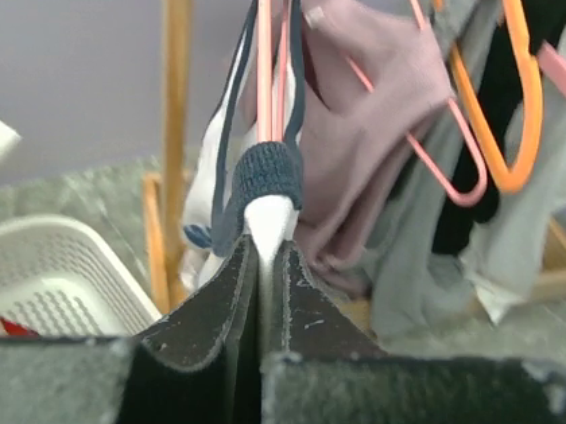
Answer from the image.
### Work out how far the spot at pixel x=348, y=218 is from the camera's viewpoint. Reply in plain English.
The camera sees the spot at pixel x=348, y=218 at a depth of 46.0 cm.

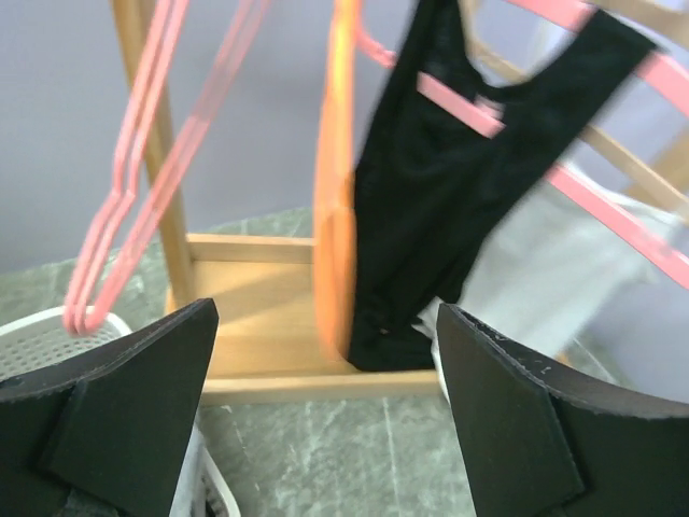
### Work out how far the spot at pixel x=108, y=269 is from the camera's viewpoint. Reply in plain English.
The camera sees the spot at pixel x=108, y=269 at a depth of 59.4 cm.

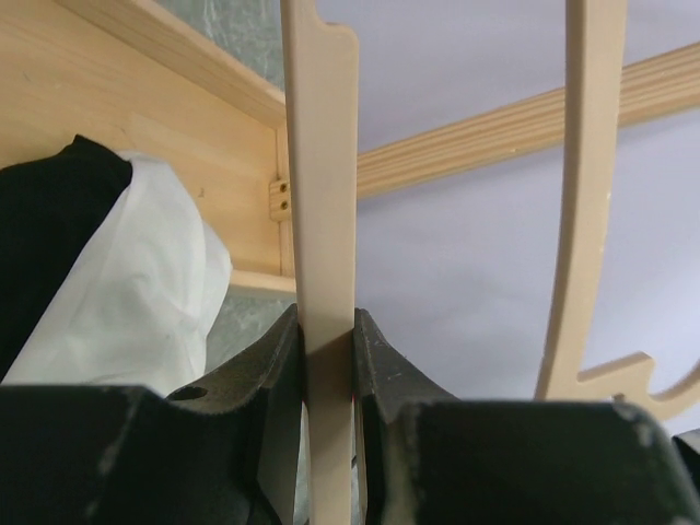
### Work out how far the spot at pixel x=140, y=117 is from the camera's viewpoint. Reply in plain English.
The camera sees the spot at pixel x=140, y=117 at a depth of 38.4 cm.

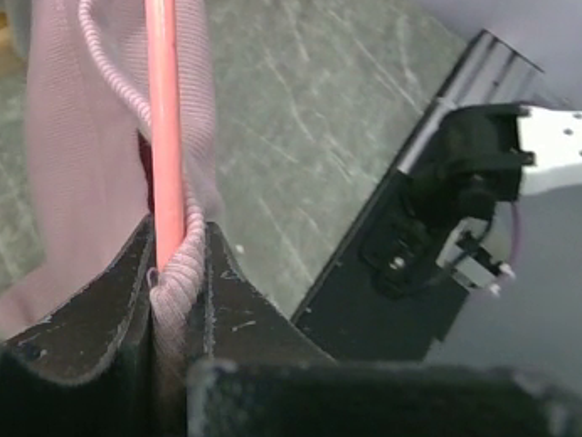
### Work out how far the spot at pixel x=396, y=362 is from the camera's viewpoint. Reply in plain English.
The camera sees the spot at pixel x=396, y=362 at a depth of 61.6 cm.

